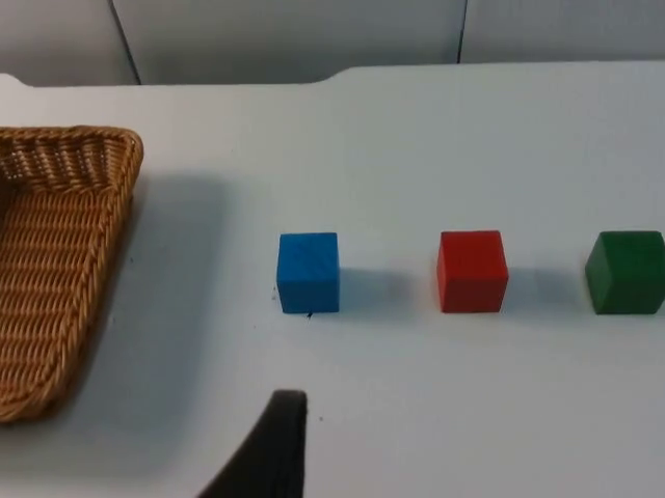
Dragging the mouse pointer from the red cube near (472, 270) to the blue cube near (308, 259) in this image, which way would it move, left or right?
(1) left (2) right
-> 1
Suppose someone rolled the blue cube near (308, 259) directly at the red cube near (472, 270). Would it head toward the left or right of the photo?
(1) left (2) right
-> 2
